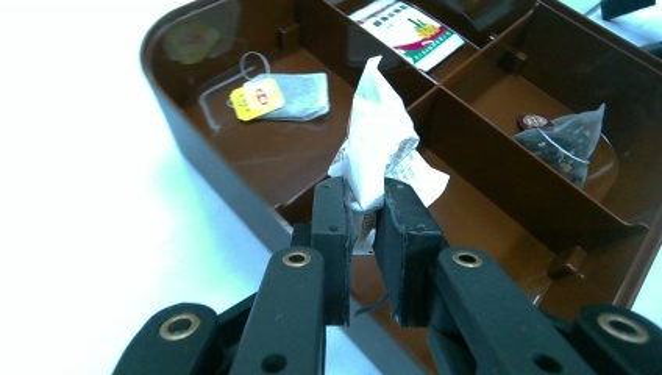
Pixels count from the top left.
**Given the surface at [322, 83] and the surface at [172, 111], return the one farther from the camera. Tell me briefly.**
The surface at [322, 83] is further.

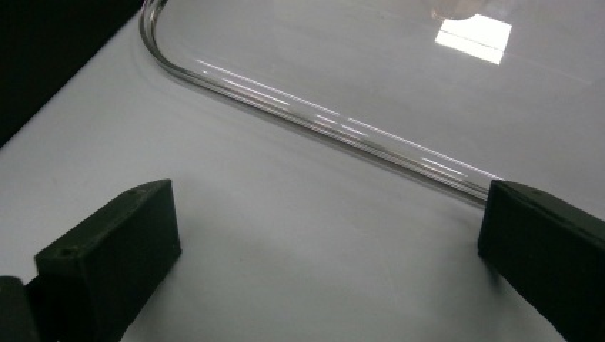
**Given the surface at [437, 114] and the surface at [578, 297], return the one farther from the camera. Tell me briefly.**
The surface at [437, 114] is further.

